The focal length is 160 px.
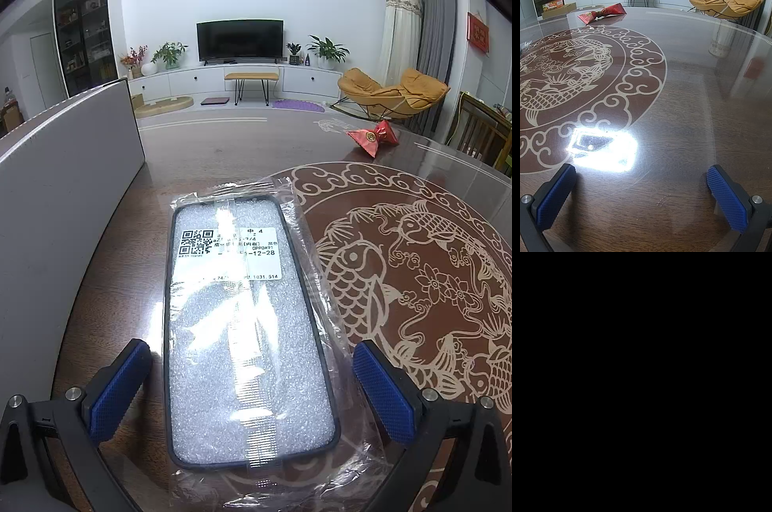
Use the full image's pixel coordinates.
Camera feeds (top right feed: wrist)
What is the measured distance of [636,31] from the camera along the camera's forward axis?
0.874ft

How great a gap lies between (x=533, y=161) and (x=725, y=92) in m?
0.23

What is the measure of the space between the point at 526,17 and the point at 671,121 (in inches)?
166.69

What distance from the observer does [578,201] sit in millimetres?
102

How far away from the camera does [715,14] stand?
135.2 cm

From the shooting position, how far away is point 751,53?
25.3cm

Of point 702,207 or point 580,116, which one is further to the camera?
point 580,116

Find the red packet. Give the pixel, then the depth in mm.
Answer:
(601,13), 322 mm

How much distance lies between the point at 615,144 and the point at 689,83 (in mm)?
114

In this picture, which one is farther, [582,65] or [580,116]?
[582,65]

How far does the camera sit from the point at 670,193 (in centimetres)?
10.9

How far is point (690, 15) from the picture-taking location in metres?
0.37

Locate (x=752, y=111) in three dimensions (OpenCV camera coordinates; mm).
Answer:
(132, -17, 159)

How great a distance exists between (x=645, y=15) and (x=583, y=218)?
1.463 feet

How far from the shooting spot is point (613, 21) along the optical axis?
312 millimetres

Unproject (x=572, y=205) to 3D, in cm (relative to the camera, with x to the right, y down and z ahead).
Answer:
(-5.6, 6.2, 10.0)

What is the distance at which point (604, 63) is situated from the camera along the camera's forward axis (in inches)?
7.85

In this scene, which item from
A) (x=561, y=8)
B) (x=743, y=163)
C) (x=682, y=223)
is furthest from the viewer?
(x=561, y=8)
